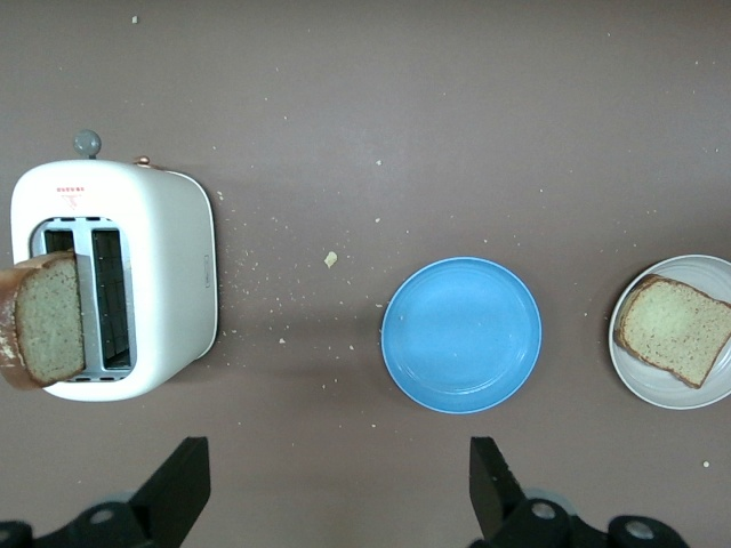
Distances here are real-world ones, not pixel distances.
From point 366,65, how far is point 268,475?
53.8cm

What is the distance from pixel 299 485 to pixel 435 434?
0.195 meters

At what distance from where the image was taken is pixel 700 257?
1.780 feet

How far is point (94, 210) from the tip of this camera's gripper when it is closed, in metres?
0.339

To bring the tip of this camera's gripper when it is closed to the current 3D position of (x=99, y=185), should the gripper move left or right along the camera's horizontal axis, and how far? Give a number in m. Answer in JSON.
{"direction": "left", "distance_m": 0.222}

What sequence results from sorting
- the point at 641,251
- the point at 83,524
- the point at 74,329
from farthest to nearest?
the point at 641,251, the point at 74,329, the point at 83,524

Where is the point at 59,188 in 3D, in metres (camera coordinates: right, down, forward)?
(-0.266, -0.078, 0.378)

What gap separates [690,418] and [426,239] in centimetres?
43.3

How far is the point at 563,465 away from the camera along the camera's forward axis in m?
0.595

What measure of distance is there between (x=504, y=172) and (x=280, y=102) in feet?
0.935

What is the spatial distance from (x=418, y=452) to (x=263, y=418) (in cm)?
21.1

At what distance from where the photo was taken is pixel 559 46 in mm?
526

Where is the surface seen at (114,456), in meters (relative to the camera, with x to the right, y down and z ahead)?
(-0.338, 0.235, 0.583)

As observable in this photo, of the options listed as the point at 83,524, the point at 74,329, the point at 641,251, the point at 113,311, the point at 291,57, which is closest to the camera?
the point at 83,524

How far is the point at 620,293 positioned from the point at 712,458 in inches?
10.52

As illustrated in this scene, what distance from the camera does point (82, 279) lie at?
394 millimetres

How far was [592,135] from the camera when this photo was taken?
54.0 cm

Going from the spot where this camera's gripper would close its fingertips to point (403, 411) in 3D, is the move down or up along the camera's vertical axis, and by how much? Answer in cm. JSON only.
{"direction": "down", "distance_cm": 11.2}

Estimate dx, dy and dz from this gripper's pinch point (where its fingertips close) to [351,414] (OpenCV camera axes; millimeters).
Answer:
(-13, 116, 416)

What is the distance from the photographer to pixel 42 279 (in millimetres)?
351

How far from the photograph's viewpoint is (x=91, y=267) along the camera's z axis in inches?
15.51

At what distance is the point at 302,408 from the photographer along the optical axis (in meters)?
0.578

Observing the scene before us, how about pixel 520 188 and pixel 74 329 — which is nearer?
pixel 74 329

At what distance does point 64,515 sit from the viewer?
593 mm

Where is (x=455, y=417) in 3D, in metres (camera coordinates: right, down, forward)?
(0.113, 0.182, 0.583)

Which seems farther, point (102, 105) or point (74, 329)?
point (102, 105)

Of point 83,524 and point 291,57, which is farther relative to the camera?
point 291,57
